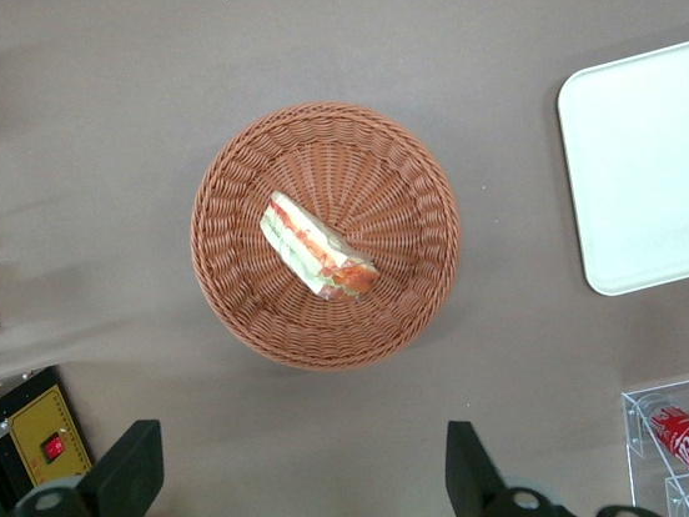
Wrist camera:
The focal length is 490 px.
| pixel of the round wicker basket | [234, 305] |
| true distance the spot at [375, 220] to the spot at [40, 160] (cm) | 40.0 |
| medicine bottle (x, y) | not in view |
